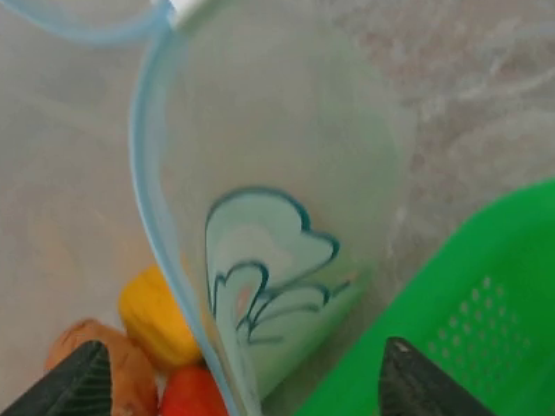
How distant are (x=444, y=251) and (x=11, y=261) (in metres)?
0.409

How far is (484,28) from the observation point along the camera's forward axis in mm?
423

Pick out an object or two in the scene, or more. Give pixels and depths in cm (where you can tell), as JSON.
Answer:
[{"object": "zipper", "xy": [147, 183]}, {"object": "yellow fruit", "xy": [151, 316], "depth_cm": 29.0}]

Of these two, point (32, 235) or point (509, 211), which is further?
point (32, 235)

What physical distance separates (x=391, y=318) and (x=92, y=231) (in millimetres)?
322

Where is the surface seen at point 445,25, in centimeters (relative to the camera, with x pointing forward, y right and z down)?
(44.0, 13.4, -14.6)

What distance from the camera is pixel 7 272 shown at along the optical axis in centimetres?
48.9

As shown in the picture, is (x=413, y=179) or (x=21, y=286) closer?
(x=413, y=179)

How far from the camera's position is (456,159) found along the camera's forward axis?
0.373 metres

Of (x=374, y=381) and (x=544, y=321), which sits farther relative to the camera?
(x=544, y=321)

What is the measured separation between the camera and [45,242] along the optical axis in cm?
49.2

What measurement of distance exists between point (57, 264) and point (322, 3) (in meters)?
0.345

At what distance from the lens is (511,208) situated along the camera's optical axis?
0.797ft

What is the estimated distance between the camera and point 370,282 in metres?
0.345

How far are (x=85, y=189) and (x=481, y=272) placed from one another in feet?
1.252

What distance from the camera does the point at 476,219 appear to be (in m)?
0.244

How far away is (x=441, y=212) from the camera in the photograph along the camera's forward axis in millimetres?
356

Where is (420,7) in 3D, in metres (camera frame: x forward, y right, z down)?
(0.462, 0.121, -0.170)
